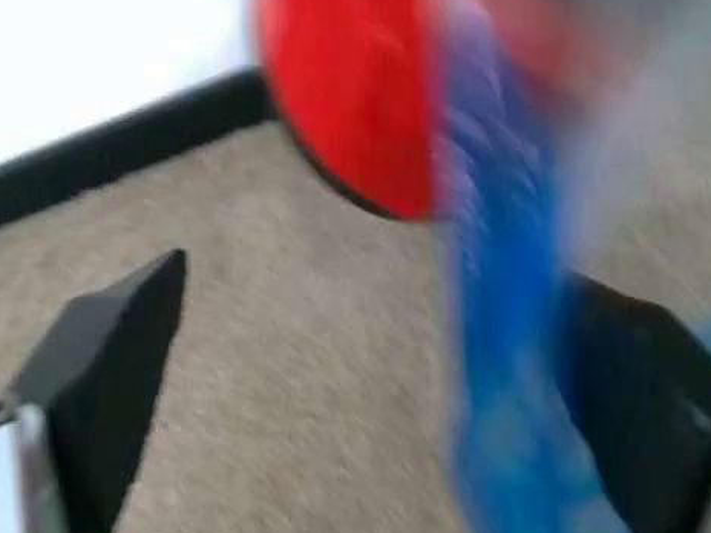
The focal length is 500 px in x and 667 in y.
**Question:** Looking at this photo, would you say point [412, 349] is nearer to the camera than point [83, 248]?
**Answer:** yes

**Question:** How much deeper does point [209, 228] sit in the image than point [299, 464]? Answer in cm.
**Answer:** 10.7 centimeters

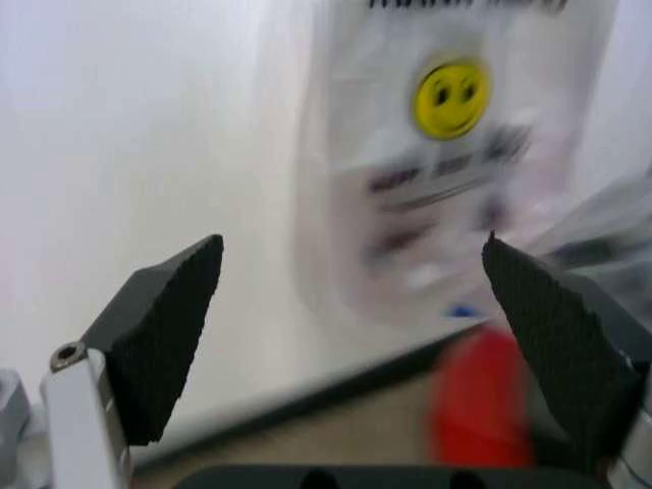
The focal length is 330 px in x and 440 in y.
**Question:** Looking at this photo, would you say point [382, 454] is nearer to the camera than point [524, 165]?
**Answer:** no

